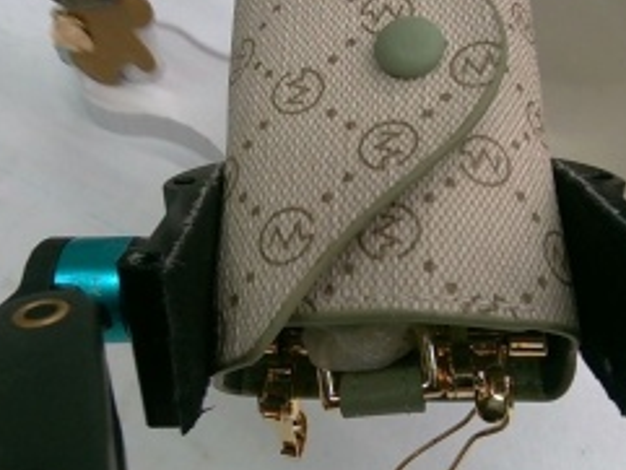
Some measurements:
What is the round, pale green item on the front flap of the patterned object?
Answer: A snap button
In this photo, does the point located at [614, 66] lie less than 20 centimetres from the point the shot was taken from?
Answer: yes
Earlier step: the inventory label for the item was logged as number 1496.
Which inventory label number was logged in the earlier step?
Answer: 1496
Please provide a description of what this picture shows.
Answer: A beige patterned key pouch with green trim and gold-coloured metal hardware is held between two black gripper jaws above a pale surface, with a small brown object in the background.
